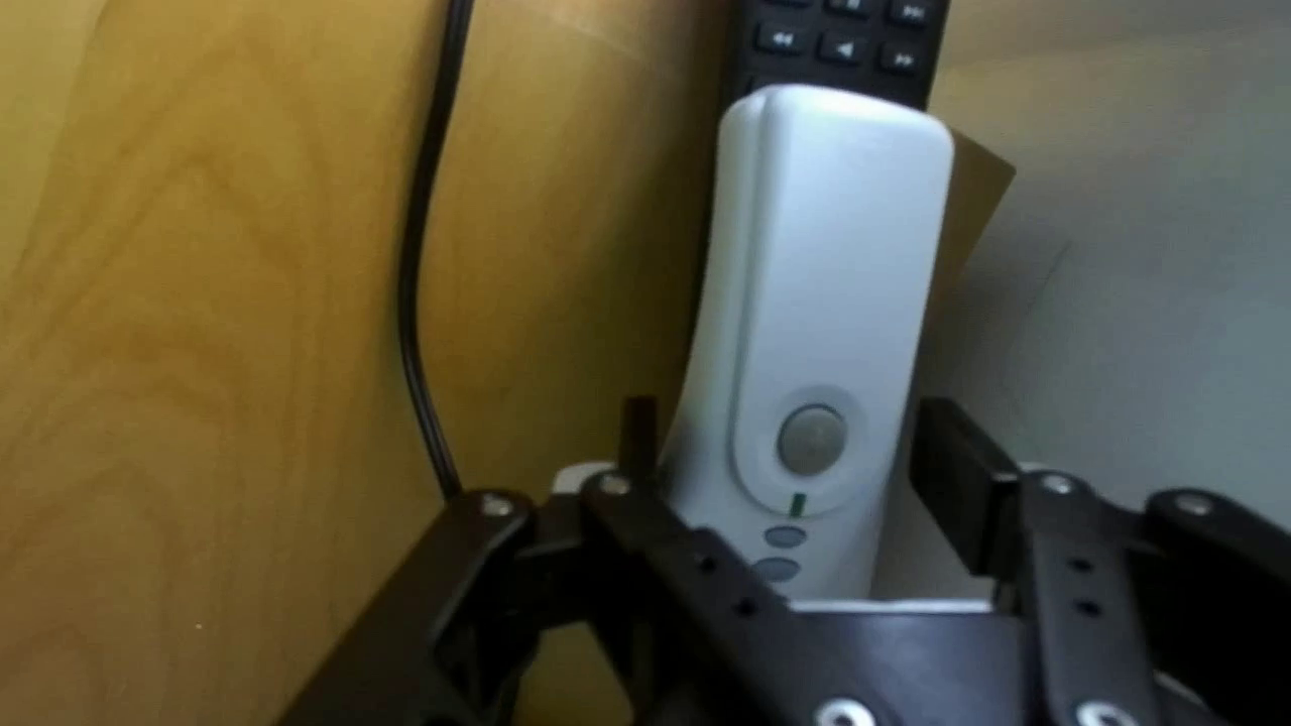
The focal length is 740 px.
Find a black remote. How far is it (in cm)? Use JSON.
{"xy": [842, 45], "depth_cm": 16.3}
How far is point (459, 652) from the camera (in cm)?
9.0
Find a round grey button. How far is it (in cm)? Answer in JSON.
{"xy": [812, 440], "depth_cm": 15.3}
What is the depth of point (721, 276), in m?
0.15
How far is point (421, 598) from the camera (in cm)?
9.4
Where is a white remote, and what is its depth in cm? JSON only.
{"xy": [837, 263], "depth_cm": 14.7}
